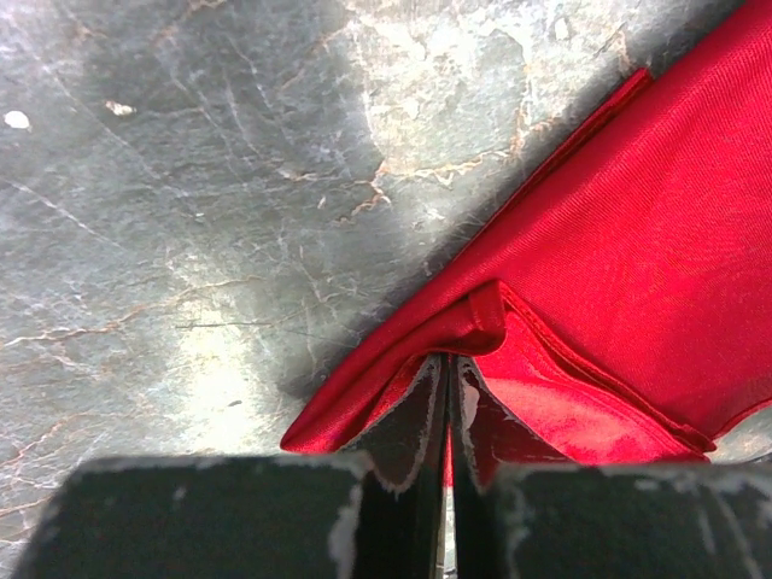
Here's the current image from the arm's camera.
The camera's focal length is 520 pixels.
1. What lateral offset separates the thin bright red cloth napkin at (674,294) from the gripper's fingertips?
7.6 cm to the right or so.
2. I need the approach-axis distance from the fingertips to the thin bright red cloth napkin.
Estimated 2.9 cm.
